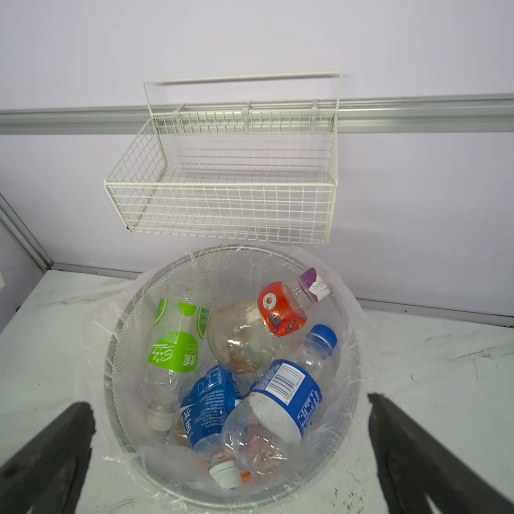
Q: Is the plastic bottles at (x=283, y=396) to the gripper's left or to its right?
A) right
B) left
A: A)
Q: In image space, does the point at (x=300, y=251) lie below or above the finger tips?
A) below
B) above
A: B)
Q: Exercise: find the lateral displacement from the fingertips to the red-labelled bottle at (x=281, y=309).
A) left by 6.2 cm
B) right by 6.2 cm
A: B)
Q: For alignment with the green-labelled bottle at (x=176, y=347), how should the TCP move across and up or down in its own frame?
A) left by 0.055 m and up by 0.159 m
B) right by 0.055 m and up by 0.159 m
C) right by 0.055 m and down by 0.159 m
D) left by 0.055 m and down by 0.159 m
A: D)
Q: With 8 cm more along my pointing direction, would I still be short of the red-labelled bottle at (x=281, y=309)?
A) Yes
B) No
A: A)
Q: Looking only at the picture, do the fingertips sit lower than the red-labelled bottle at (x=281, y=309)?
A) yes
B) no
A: A)
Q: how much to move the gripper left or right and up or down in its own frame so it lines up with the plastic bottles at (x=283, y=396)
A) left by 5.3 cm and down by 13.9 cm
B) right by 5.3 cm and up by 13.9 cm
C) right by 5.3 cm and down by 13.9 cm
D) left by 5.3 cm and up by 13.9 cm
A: C)
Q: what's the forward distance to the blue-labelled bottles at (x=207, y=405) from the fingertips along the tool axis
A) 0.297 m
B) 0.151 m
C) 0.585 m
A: B)
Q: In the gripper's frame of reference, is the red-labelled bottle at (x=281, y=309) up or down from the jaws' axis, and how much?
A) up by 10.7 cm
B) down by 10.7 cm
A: B)
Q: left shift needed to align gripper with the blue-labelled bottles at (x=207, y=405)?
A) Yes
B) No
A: A)
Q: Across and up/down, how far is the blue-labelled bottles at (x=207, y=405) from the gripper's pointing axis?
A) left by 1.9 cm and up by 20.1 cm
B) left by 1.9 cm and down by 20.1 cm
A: B)
